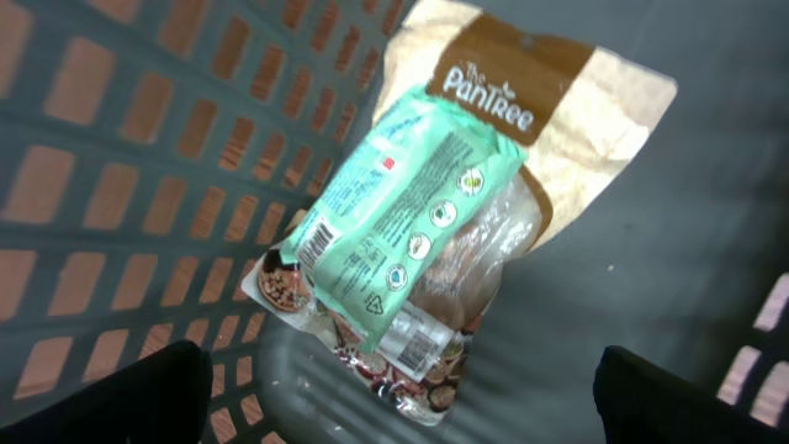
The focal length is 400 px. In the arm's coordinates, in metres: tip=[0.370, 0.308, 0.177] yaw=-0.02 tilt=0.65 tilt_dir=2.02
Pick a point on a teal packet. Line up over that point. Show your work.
Teal packet: pixel (434, 160)
Where the gripper would land: (469, 313)
Error right in the picture ≈ -0.011 m
Error up in the picture ≈ 0.074 m
Picture right, in the arm's axes = (cos(yaw), sin(yaw)) = (cos(-0.02), sin(-0.02)) = (1.000, -0.020)
Picture up, in the arm's axes = (-sin(yaw), cos(yaw)) = (0.020, 1.000)
Move = error right × picture right + error up × picture up = -0.011 × (1.000, -0.020) + 0.074 × (0.020, 1.000) = (-0.010, 0.074) m
Target = tip + move = (0.370, 0.308) + (-0.010, 0.074) = (0.360, 0.382) m
Length of the move = √((-0.010)² + 0.074²) = 0.075 m
Lined up before the move (within 0.02 m)? 0.075 ≥ 0.02, so no
